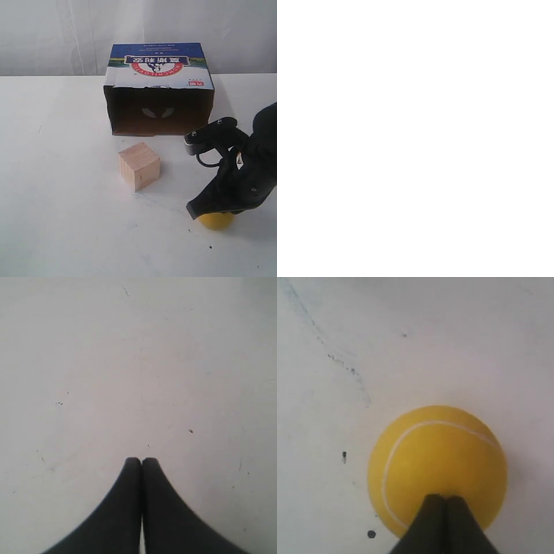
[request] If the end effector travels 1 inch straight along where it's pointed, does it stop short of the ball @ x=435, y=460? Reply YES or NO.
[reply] NO
